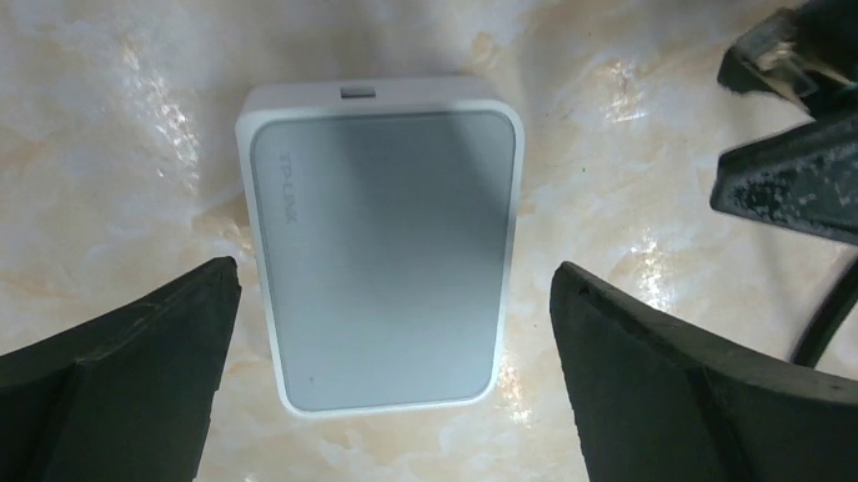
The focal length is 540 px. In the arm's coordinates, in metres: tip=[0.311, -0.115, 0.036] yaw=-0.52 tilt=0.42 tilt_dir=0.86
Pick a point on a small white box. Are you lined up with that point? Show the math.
Small white box: pixel (381, 159)
Where the gripper would land: (388, 276)
Error right in the picture ≈ -0.002 m
Error up in the picture ≈ 0.035 m
Picture right, in the arm's axes = (cos(yaw), sin(yaw)) = (cos(-0.52), sin(-0.52)) = (0.868, -0.497)
Picture up, in the arm's axes = (-sin(yaw), cos(yaw)) = (0.497, 0.868)
Move = error right × picture right + error up × picture up = -0.002 × (0.868, -0.497) + 0.035 × (0.497, 0.868) = (0.016, 0.031) m
Target = tip + move = (0.311, -0.115) + (0.016, 0.031) = (0.327, -0.084) m
Length of the move = √(0.016² + 0.031²) = 0.035 m
Lined up (within 0.02 m)? 0.035 ≥ 0.02, so no
